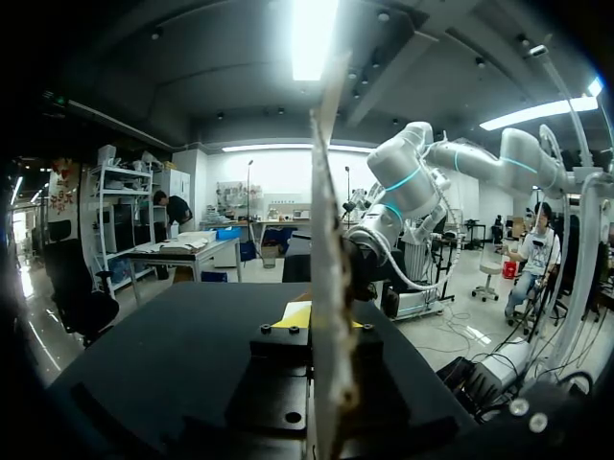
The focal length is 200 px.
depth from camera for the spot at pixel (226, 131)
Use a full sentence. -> Looking through the camera, the spot at pixel (226, 131) is about 12.4 ft away.
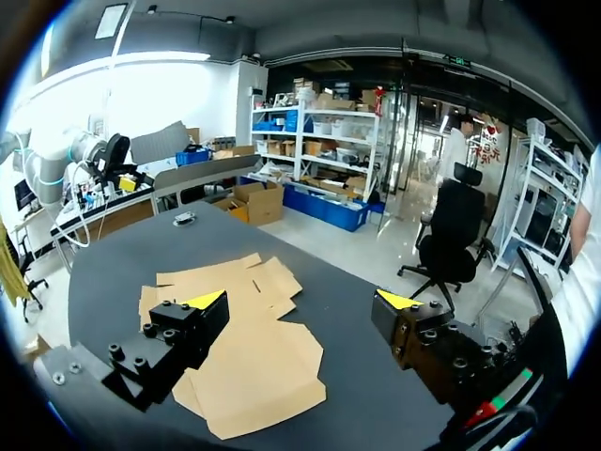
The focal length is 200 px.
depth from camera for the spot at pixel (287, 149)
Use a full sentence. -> Looking through the camera, the spot at pixel (287, 149) is about 9.8 ft away.
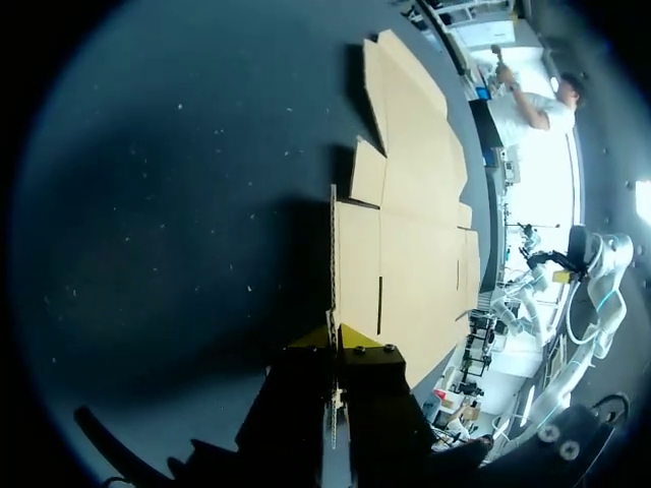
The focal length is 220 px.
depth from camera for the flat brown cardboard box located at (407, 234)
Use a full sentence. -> Looking through the camera, the flat brown cardboard box located at (407, 234) is about 0.5 ft away.
